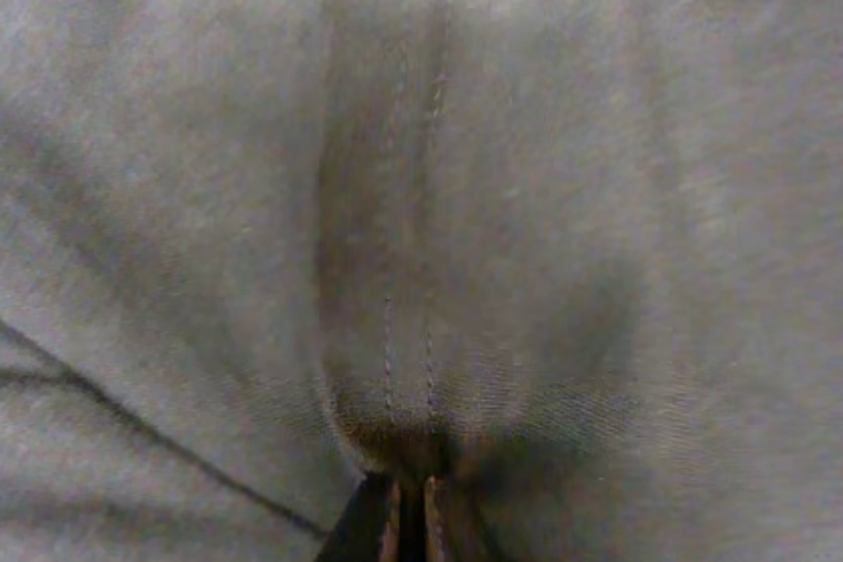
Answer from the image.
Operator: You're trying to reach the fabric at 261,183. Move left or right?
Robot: Left, I think.
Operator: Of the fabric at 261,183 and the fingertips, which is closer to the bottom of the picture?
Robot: The fingertips are nearer the bottom of the picture than the fabric at 261,183.
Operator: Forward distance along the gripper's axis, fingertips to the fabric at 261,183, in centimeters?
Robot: 2.7 cm in the pointing direction.
